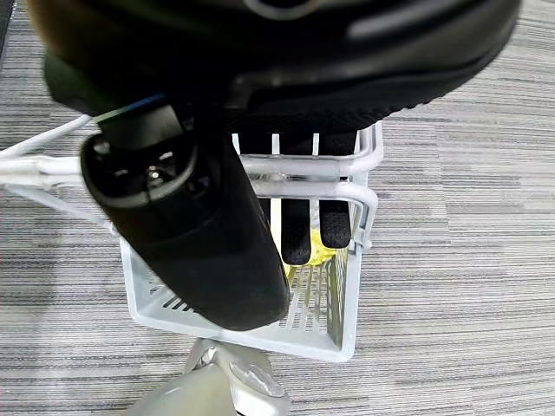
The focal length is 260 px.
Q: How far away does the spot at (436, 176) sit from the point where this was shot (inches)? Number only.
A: 26.7
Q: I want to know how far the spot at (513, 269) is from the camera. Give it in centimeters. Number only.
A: 63.8
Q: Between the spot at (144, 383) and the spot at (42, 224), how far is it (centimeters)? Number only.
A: 40.6
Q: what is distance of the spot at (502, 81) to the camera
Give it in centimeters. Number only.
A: 75.7
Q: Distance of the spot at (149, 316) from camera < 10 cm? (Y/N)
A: N
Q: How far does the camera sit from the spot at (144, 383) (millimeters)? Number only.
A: 526
